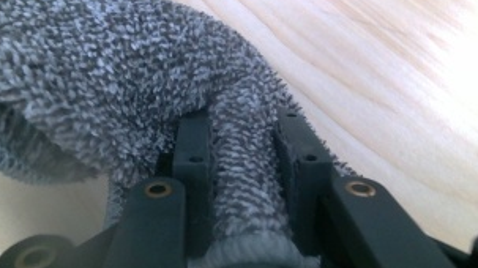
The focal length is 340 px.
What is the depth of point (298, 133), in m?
0.083
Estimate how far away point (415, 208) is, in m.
0.130
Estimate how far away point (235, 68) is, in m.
0.096
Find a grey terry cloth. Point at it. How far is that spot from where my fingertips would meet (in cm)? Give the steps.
Where the fingertips would meet: pixel (234, 134), depth ≈ 11.2 cm
Grey terry cloth: pixel (41, 74), depth ≈ 6.8 cm
Forward = object depth - fingertip depth = 6.8 - 11.2 = -4.4 cm
Right of the fingertips ≈ -4.2 cm
Down from the fingertips ≈ -1.5 cm
Straight-line distance = √(forward² + right² + down²) = √((-4.4)² + (-4.2)² + (-1.5)²) = 6.3 cm
